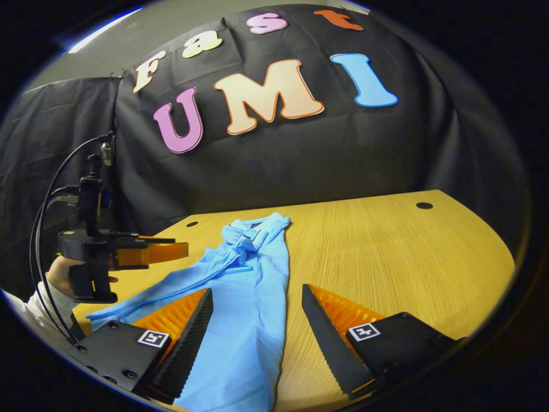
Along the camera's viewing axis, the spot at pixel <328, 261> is 30 centimeters out.
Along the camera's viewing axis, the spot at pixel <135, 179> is 78 centimeters out.
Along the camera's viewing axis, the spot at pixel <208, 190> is 73 centimeters out.
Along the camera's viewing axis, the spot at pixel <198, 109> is 61 centimeters out.
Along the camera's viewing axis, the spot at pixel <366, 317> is 8 centimeters out.
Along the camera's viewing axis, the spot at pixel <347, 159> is 57 centimeters out.
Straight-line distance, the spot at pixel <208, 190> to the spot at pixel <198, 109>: 40 centimeters.
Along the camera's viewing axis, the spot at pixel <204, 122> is 62 centimeters out.
